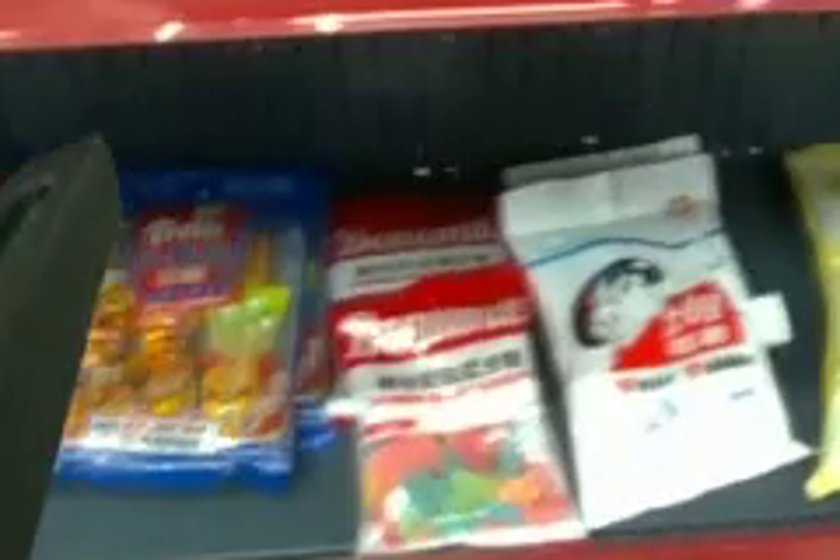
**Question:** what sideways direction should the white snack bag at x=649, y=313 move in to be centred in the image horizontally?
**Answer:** left

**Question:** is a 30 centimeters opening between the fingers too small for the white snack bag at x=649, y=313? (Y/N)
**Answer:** N

